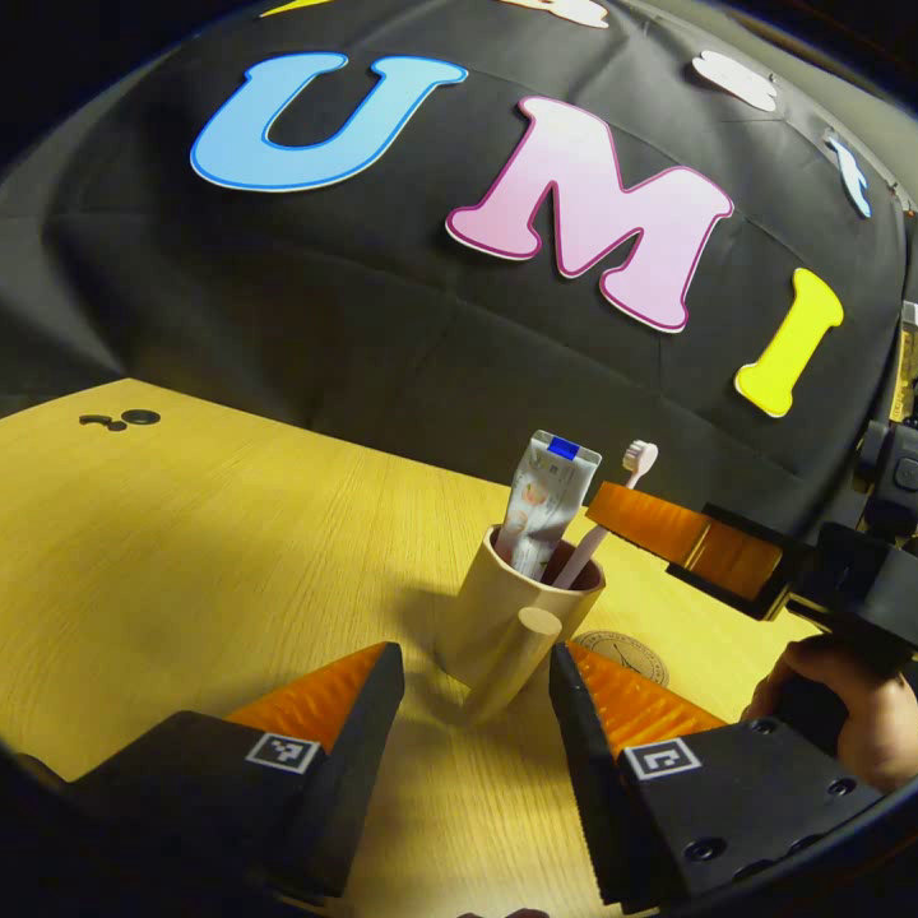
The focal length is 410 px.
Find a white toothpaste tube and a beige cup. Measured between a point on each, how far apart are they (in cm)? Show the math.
White toothpaste tube: at (557, 467), depth ≈ 21.4 cm
Beige cup: at (495, 590), depth ≈ 19.4 cm
Offset in the image plane ≈ 7.7 cm
Depth offset = 21.4 − 19.4 = 2.0 cm
Total distance = √(offset in the image plane² + depth offset²) = √(7.7² + 2.0²) = 8.0 cm
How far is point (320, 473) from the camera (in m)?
0.42
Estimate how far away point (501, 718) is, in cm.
19.9
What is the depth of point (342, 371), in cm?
47.7
